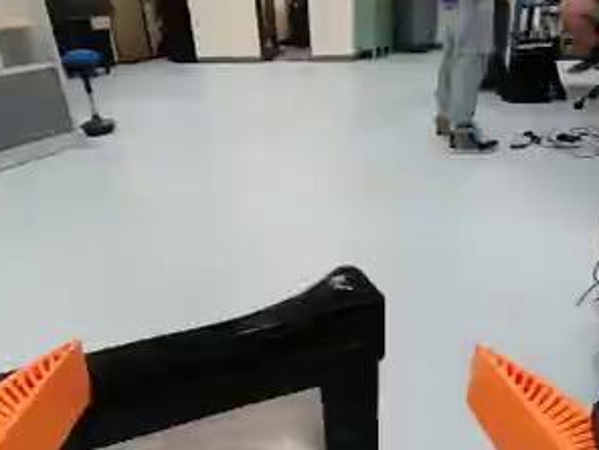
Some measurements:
farther from lens, the surface at <225, 43> or the surface at <508, 201>: The surface at <225, 43>.
closer: the surface at <577, 92> or the surface at <154, 163>: The surface at <154, 163>.
the surface at <225, 43> to the surface at <407, 236> dist: 7.1 meters.
straight-line distance the surface at <88, 272> to the surface at <508, 201>: 1.9 meters.
the surface at <203, 238> depth: 2.2 meters.
measured depth of the surface at <88, 272>: 2.0 meters.
